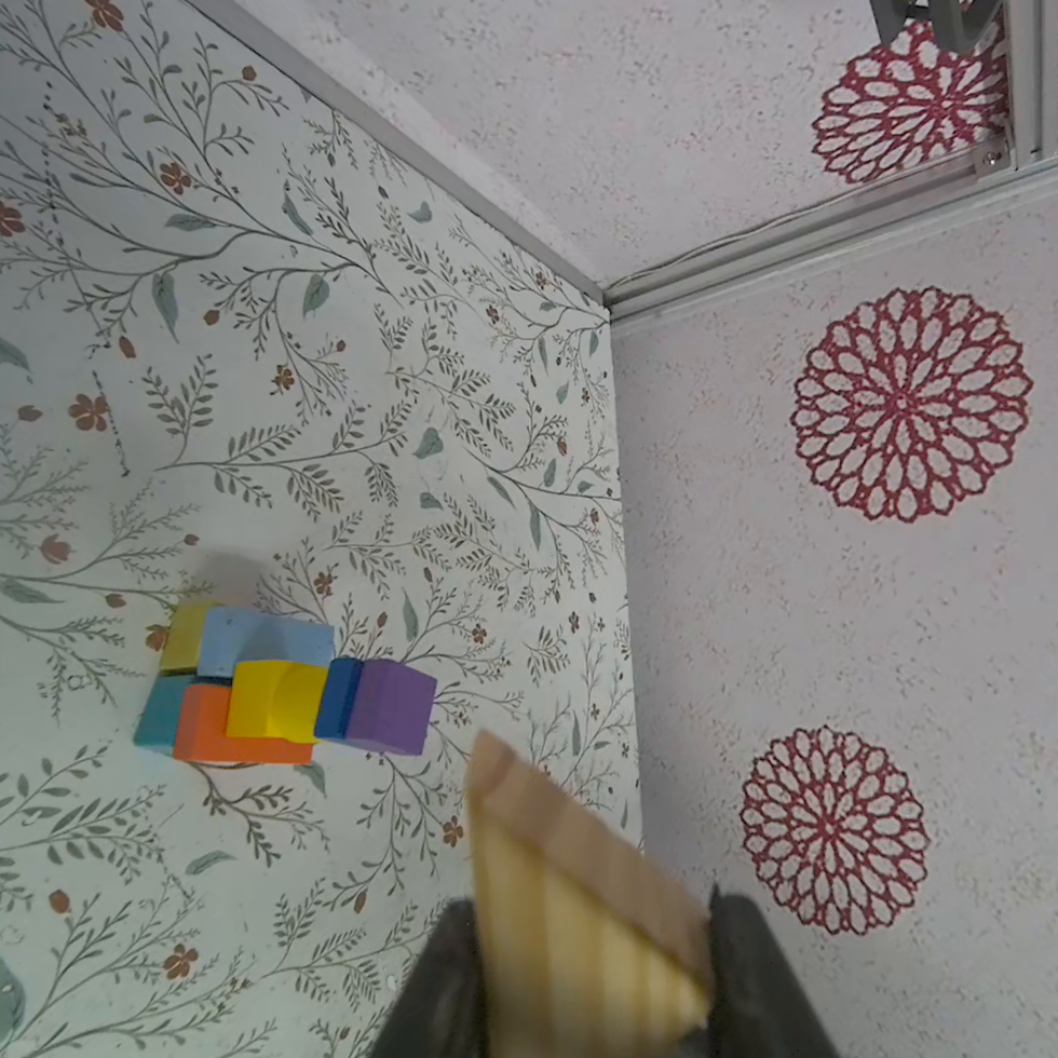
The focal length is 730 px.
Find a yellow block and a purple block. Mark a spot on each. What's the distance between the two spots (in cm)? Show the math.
Yellow block: pixel (273, 707), depth ≈ 30.7 cm
Purple block: pixel (396, 694), depth ≈ 28.6 cm
Difference across the image ≈ 5.8 cm
Depth difference = 30.7 - 28.6 = 2.1 cm
Straight-line distance = √(difference across the image² + depth difference²) = √(5.8² + 2.1²) = 6.2 cm
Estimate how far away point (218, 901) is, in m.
0.352
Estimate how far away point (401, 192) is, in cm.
53.0
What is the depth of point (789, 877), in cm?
68.0
